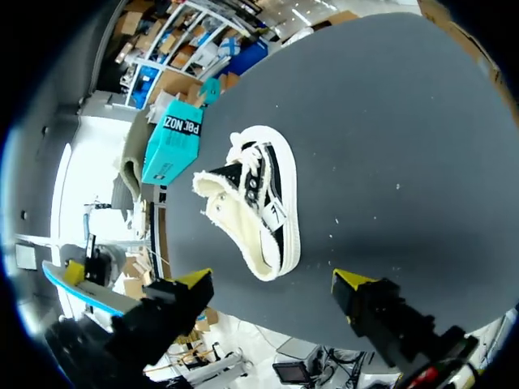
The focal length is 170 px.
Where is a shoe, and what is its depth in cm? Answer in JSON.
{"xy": [251, 194], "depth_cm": 21.1}
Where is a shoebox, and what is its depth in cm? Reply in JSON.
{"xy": [172, 150], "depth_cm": 44.7}
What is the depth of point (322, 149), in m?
0.241
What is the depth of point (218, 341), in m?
1.706
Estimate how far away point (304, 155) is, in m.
0.261
